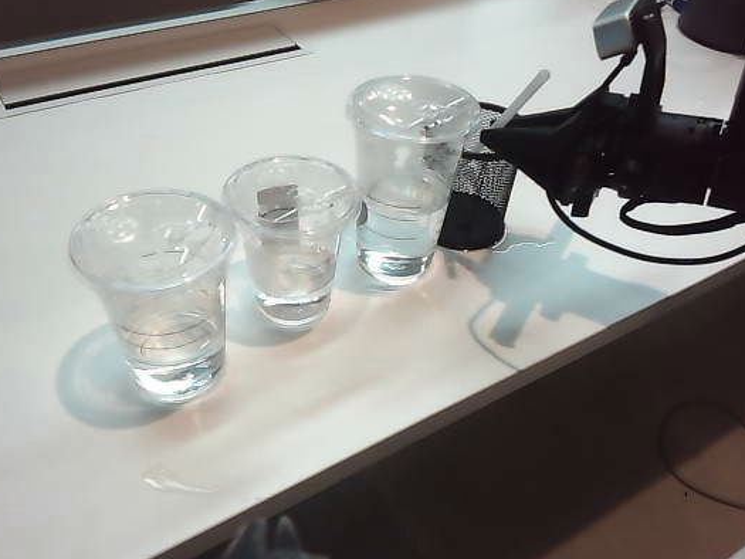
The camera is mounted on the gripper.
[request] Is the width of the cup shorter than 4 inches? Reply YES or NO.
[reply] YES
[request] Should the cup be slid right or left to be centred horizontally, assuming the camera doesn't move?
[reply] Right
